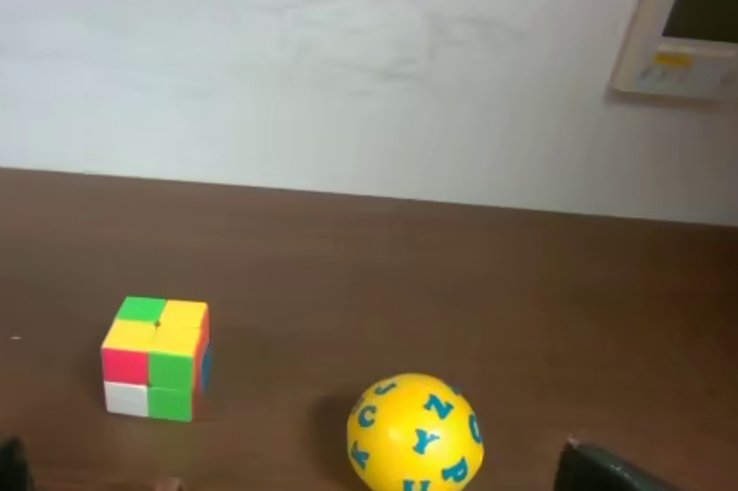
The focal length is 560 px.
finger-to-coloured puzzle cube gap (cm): 22.2
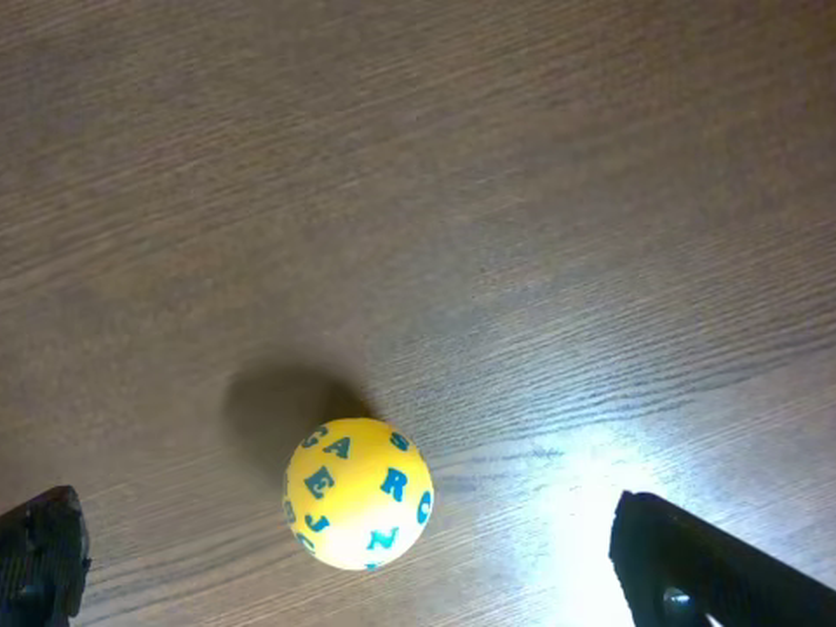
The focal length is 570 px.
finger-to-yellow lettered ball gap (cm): 13.7
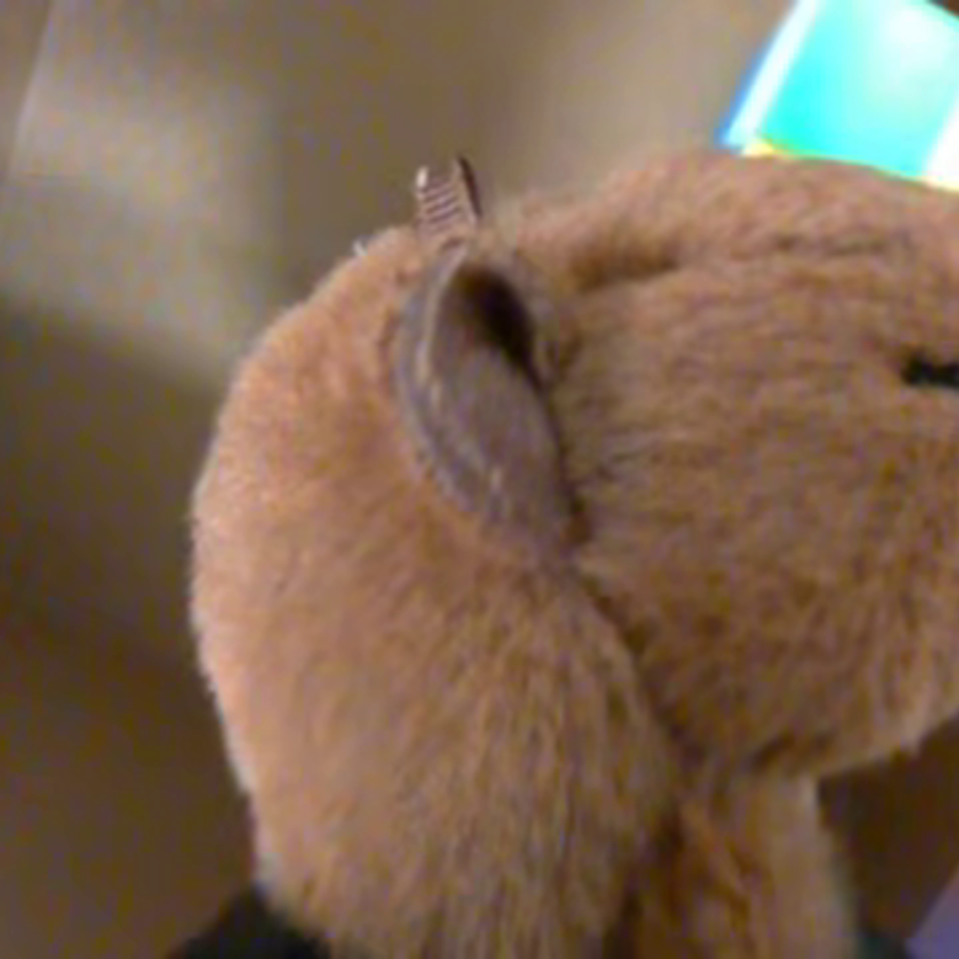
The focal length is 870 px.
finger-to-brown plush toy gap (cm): 4.5
